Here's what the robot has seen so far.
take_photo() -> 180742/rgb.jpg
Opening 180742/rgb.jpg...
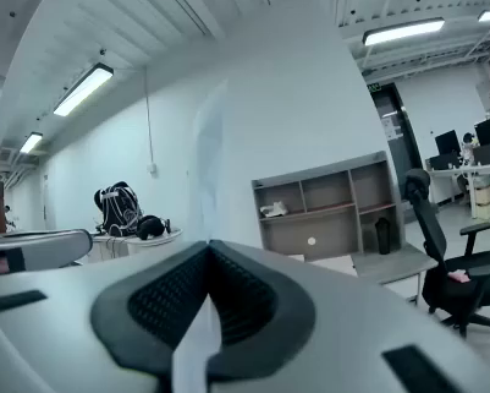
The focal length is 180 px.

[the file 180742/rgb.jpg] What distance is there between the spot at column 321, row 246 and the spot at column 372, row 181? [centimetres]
54 cm
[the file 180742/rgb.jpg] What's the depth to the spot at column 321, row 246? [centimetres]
130 cm
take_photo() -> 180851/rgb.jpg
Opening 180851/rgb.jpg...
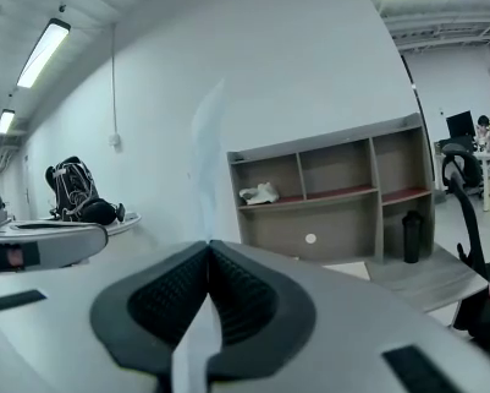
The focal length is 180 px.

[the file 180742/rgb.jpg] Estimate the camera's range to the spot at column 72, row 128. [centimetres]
222 cm
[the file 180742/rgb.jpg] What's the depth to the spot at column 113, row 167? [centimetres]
188 cm
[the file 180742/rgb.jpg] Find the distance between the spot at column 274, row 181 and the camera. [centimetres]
133 cm
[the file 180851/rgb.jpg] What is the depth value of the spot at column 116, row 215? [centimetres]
88 cm
